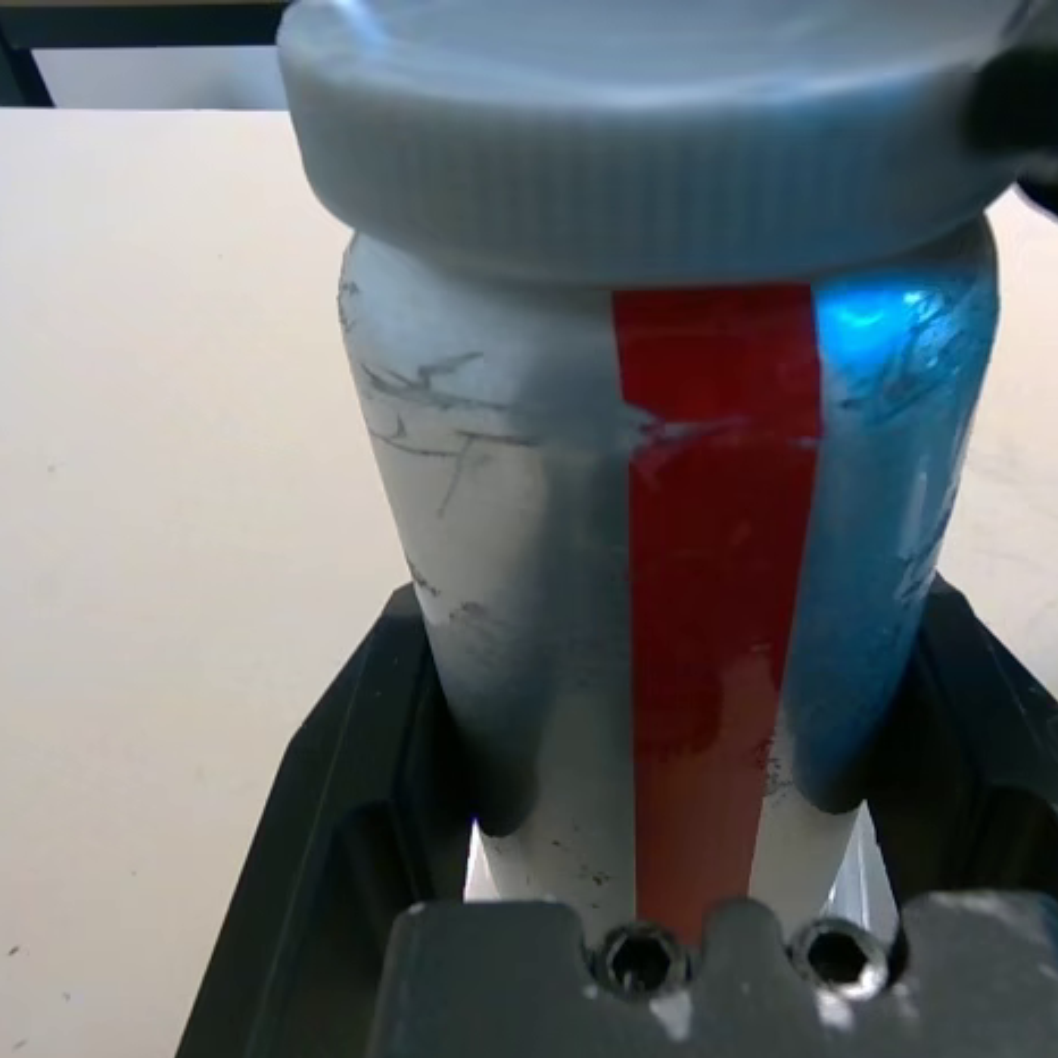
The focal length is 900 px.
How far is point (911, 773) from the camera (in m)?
0.100
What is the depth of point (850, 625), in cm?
8.4
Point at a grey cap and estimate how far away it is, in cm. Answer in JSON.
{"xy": [571, 141], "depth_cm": 5.5}
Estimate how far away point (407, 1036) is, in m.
0.061
